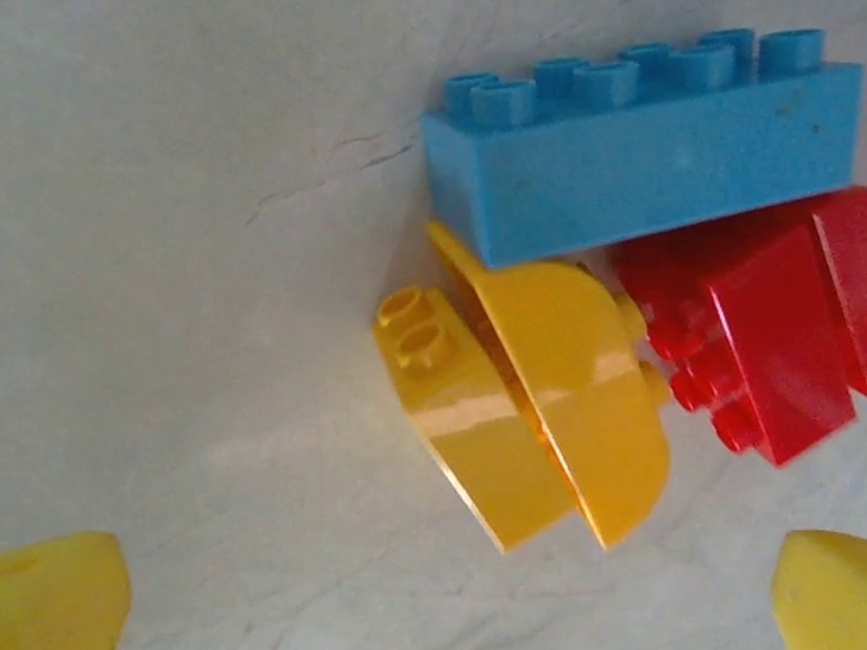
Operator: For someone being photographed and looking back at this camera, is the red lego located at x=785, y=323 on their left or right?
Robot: Left.
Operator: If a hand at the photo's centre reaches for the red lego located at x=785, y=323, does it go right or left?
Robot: Right.
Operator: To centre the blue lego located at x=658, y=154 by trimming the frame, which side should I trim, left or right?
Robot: Left.
